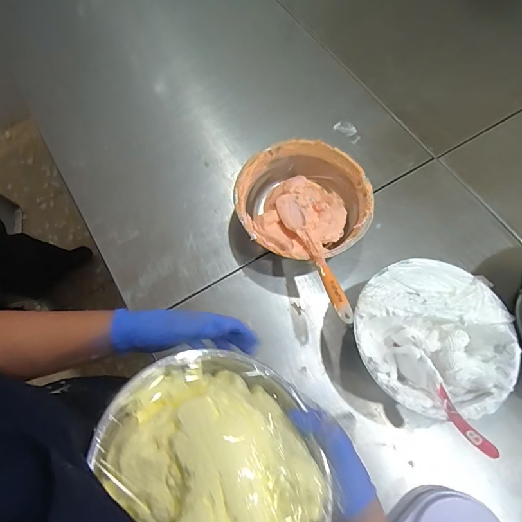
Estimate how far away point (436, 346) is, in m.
0.50
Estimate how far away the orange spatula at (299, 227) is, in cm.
57.8
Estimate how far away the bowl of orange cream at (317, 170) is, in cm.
65.4
